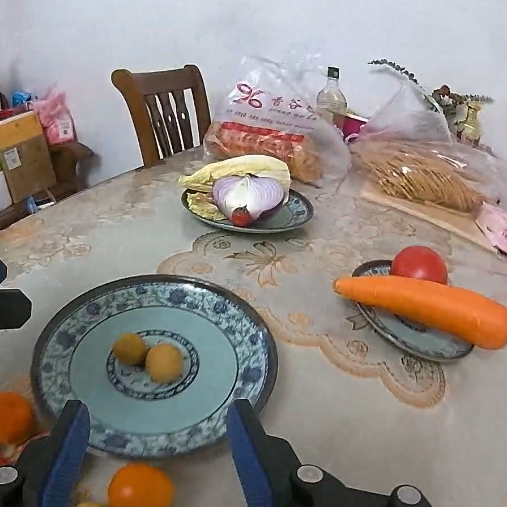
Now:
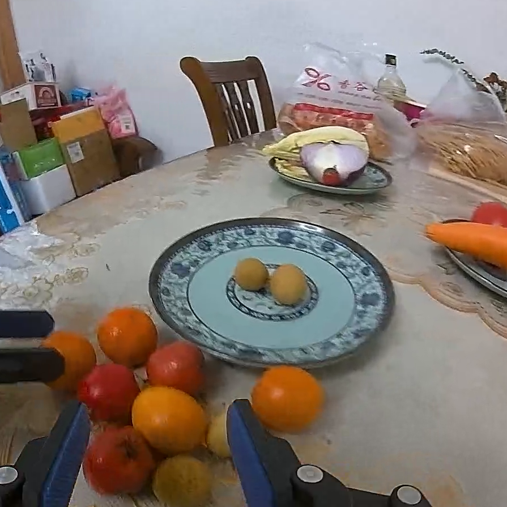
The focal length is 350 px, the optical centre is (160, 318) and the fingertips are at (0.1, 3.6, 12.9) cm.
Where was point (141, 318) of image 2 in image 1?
[20, 401]
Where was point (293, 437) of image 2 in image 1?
out of view
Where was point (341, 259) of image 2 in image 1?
[231, 323]
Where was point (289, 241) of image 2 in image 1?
[180, 301]
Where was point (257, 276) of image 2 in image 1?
[134, 352]
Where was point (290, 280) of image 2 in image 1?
[166, 358]
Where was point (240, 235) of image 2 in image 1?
[131, 294]
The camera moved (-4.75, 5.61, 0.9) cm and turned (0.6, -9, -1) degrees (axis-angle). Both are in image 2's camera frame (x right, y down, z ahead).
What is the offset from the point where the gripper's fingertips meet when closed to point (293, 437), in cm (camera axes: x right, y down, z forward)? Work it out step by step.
Same point in image 1: out of view, so can't triangulate
Estimated depth ≈ 16.0 cm
Right of the camera ≈ 6.7 cm
Down from the camera ≈ 6.0 cm
From the fingertips = (right, down, depth) - fingertips = (6.7, 6.0, 16.0) - (0.1, 3.6, 12.9) = (6.6, 2.4, 3.1) cm
If I closed now, would that point be between the fingertips? no
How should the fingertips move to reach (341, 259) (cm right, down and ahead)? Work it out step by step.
Same point in image 1: (231, 323)
Lens distortion: too large to triangulate
Estimated depth ≈ 25.3 cm
Right of the camera ≈ 14.7 cm
Down from the camera ≈ -4.8 cm
From the fingertips = (right, down, depth) - fingertips = (14.7, -4.8, 25.3) - (0.1, 3.6, 12.9) = (14.6, -8.4, 12.4) cm
If I closed now, would that point be between the fingertips? no
